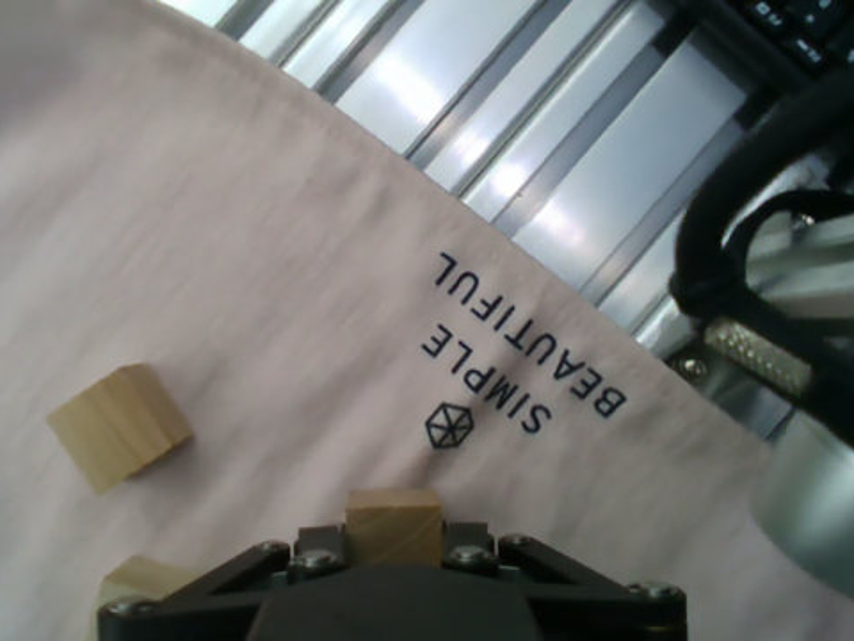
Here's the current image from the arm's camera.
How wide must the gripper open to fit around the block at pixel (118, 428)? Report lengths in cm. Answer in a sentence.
The block at pixel (118, 428) is roughly 3.6 centimetres across.
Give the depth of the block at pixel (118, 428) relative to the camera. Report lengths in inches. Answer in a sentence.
The block at pixel (118, 428) appears at a camera distance of 10.0 inches.
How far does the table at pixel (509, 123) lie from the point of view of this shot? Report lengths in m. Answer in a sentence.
Along the camera's viewing axis, the table at pixel (509, 123) is 0.289 metres out.
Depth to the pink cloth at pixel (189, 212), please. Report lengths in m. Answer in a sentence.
The pink cloth at pixel (189, 212) sits 0.282 metres from the camera.
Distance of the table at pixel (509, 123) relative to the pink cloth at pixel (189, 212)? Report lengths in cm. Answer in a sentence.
The direct distance between the pink cloth at pixel (189, 212) and the table at pixel (509, 123) works out to 11.8 centimetres.
